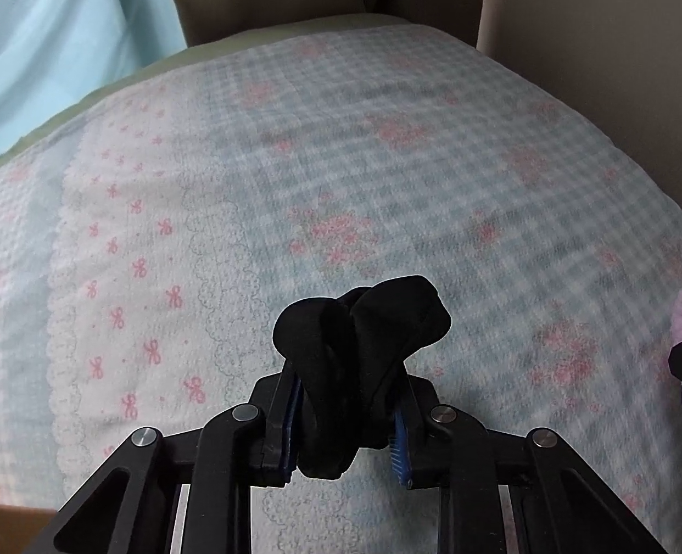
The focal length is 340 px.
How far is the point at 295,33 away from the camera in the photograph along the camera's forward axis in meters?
0.41

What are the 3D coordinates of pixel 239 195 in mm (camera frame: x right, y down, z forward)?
(-74, -58, 233)

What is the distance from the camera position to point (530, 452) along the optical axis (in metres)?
0.06

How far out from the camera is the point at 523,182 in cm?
22.4

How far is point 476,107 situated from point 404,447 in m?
0.31

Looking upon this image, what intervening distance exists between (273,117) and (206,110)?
85mm

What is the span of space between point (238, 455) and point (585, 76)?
0.61m

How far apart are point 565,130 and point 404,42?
241 mm

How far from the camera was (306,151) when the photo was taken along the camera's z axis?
9.94 inches

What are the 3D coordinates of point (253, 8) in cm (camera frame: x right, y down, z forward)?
(-15.4, -46.3, 43.6)

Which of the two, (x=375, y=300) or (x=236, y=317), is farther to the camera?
(x=236, y=317)

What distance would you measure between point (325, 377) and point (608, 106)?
1.830 feet

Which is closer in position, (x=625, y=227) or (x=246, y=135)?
(x=625, y=227)

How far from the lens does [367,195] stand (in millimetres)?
225

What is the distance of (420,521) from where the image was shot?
126mm

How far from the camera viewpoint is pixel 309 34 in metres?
0.39

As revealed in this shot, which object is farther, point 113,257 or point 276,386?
point 113,257

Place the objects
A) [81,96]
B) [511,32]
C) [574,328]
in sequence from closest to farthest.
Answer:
1. [574,328]
2. [511,32]
3. [81,96]

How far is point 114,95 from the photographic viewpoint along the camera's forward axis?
0.35 meters

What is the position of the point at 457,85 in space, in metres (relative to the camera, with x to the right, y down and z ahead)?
(0.121, -0.199, 0.299)

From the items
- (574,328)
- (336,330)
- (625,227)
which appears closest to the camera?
(336,330)

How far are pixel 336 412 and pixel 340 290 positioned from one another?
11.1 centimetres

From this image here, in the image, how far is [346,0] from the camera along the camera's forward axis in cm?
45.6
